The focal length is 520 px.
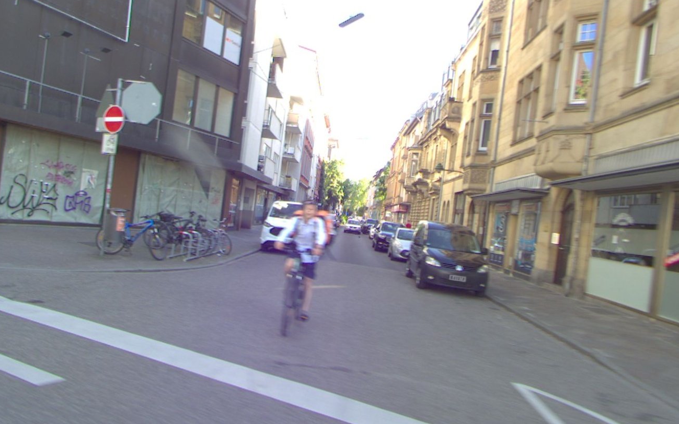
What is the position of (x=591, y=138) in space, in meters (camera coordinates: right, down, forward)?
(6.91, -1.97, 14.68)

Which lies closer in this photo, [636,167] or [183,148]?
[636,167]

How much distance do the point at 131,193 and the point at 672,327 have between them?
1586 cm

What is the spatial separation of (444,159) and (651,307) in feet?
88.6

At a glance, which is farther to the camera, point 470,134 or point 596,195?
point 470,134

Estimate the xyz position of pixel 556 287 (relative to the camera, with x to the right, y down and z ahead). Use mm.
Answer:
(6634, 2224, 16205)

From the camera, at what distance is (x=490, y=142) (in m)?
25.2

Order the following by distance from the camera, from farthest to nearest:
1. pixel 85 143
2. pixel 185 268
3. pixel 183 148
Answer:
pixel 183 148, pixel 85 143, pixel 185 268

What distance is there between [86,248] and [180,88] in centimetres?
1268

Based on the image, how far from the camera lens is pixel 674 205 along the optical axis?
10.8 metres

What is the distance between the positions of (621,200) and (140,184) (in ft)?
50.4

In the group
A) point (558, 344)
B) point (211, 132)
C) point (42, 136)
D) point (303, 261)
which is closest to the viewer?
point (303, 261)

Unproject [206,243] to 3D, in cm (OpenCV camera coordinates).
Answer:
(-368, 84, 1400)

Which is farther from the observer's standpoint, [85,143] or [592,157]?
[85,143]

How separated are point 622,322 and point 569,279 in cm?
387

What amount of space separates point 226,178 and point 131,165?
17.6 ft

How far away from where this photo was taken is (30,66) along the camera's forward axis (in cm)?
1394

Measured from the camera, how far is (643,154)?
11900mm

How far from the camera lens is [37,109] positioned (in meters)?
14.2

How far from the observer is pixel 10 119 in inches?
509

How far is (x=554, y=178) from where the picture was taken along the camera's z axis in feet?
52.5

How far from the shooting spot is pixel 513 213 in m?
20.9

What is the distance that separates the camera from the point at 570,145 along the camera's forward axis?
49.3ft
